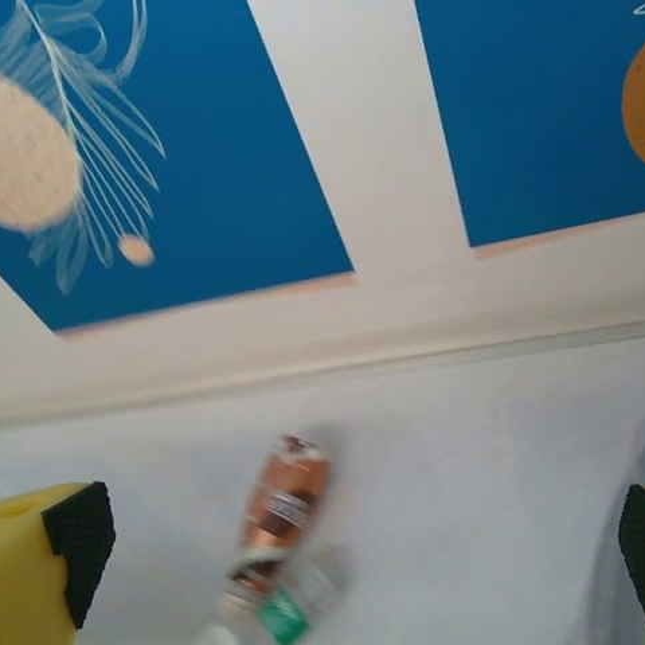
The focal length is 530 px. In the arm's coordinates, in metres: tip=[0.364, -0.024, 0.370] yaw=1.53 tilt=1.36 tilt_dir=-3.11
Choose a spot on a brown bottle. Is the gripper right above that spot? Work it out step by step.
Brown bottle: pixel (282, 511)
Going straight down, the gripper lands: below the image
Offset right in the image ~ -0.176 m
Offset up in the image ~ 0.203 m
Image right, in the arm's axes = (cos(yaw), sin(yaw)) = (cos(1.53), sin(1.53)) = (0.041, 0.999)
Image up, in the arm's axes = (-sin(yaw), cos(yaw)) = (-0.999, 0.041)
Move = offset right * image right + offset up * image up = -0.176 * (0.041, 0.999) + 0.203 * (-0.999, 0.041) = (-0.210, -0.168) m
Goal = tip + move = (0.364, -0.024) + (-0.210, -0.168) = (0.154, -0.192) m
Length of the move = sqrt((-0.210)**2 + (-0.168)**2) = 0.269 m
Lined up (within 0.02 m)? 0.269 >= 0.02, so no
